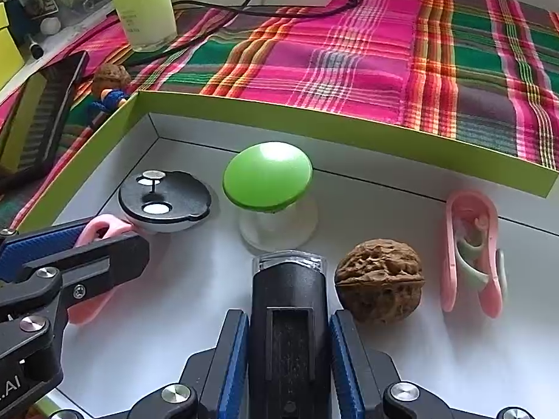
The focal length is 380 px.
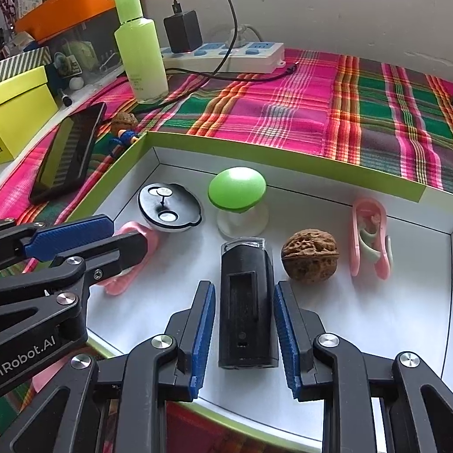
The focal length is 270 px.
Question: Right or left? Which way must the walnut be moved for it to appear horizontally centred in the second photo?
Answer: Left

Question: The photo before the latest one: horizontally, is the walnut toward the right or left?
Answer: Right

